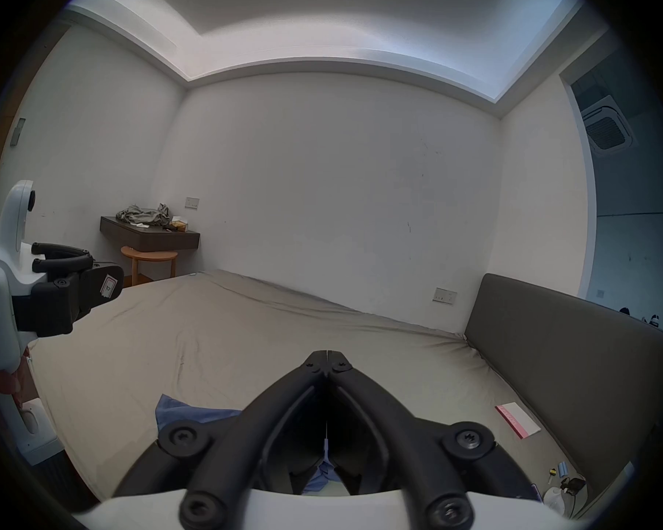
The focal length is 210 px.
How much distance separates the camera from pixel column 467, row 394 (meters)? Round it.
0.62 m
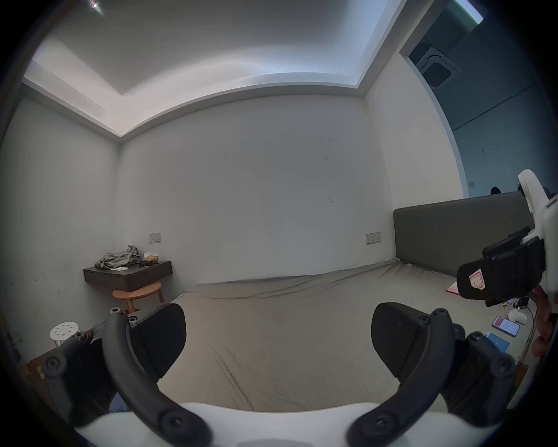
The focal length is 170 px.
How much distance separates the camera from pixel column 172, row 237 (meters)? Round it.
1.42 m
